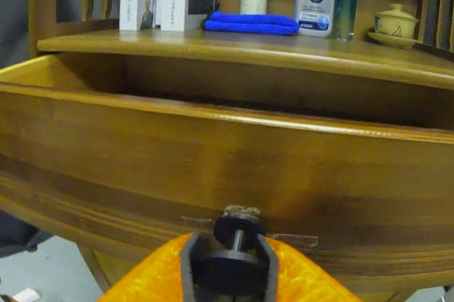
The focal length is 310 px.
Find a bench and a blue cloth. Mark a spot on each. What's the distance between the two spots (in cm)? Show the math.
Bench: pixel (285, 50), depth ≈ 25.3 cm
Blue cloth: pixel (250, 22), depth ≈ 40.9 cm
Difference across the image ≈ 9.0 cm
Depth difference = 40.9 - 25.3 = 15.6 cm
Distance = sqrt(difference across the image^2 + depth difference^2) = sqrt(9.0^2 + 15.6^2) = 18.0 cm
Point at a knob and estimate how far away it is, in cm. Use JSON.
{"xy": [236, 229], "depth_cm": 13.2}
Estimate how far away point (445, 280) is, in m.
0.143
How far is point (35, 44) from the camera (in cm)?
29.1
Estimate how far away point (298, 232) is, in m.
0.144
